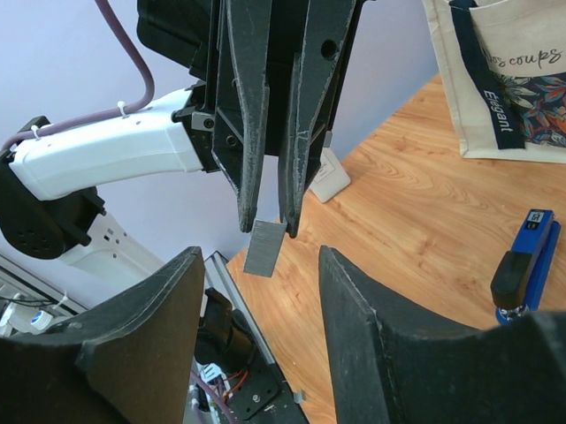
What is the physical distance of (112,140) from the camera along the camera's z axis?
0.320 m

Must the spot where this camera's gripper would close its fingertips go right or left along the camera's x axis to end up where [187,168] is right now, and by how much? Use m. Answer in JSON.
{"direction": "left", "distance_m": 0.068}

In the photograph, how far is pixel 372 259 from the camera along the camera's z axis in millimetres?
616

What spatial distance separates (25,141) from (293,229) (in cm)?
34.0

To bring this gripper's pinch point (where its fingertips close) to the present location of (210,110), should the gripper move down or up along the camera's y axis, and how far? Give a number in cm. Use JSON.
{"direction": "up", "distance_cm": 7.4}

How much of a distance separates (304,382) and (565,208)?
412 mm

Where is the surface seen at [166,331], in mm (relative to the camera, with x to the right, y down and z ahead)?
(-28, 29, 90)

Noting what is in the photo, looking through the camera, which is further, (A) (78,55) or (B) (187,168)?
(A) (78,55)

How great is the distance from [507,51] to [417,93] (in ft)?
1.344

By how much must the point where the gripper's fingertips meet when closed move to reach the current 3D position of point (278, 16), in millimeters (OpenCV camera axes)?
(13, -105, 21)

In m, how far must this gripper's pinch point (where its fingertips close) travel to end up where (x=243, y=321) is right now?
0.550

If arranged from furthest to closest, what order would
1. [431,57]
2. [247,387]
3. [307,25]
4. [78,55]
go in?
[431,57] → [78,55] → [247,387] → [307,25]

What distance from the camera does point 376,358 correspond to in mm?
71

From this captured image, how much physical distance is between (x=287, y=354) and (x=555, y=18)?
53.3 cm

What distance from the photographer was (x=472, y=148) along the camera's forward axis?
635mm

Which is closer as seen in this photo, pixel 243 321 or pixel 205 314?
pixel 205 314

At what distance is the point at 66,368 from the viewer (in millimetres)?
48

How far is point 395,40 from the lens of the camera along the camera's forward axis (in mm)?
840

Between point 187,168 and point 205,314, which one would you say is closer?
point 187,168

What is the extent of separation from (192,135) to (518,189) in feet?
1.575

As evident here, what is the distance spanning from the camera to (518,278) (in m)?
0.414

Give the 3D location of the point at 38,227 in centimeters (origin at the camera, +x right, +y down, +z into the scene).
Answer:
(-24.8, 1.6, 36.8)

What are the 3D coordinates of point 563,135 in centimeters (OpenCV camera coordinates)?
(36.7, -10.0, 51.4)

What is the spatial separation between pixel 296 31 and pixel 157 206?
672mm

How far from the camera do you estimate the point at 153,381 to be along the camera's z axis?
0.264ft

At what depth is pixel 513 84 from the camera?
490mm

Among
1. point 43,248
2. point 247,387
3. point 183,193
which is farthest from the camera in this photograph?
point 183,193
